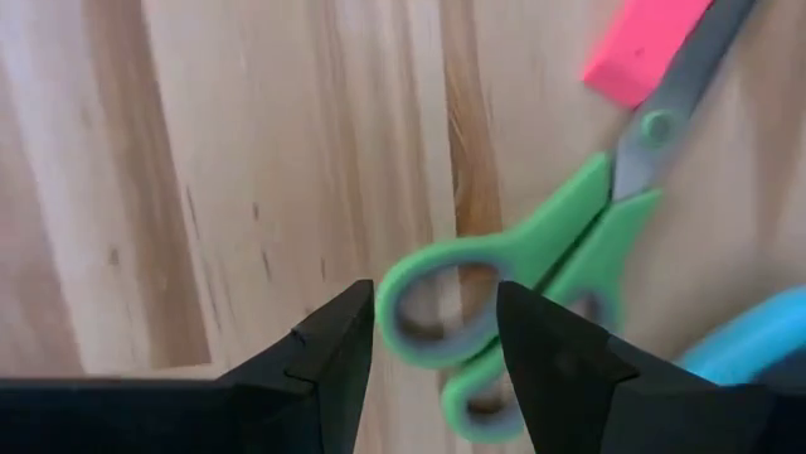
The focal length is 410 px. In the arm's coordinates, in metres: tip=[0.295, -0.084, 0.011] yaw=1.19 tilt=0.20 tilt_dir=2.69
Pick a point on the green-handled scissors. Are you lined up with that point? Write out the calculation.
Green-handled scissors: at (529, 270)
Where the gripper would land: (435, 276)
Gap right in the picture ≈ 0.030 m
Gap up in the picture ≈ 0.002 m
Picture right, in the arm's axes = (cos(yaw), sin(yaw)) = (cos(1.19), sin(1.19)) = (0.372, 0.928)
Picture up, in the arm's axes = (-sin(yaw), cos(yaw)) = (-0.928, 0.372)
Move = gap right × picture right + gap up × picture up = 0.030 × (0.372, 0.928) + 0.002 × (-0.928, 0.372) = (0.009, 0.029) m
Target = tip + move = (0.295, -0.084) + (0.009, 0.029) = (0.304, -0.055) m
Length of the move = √(0.009² + 0.029²) = 0.030 m
Lined up (within 0.02 m)? 0.030 ≥ 0.02, so no
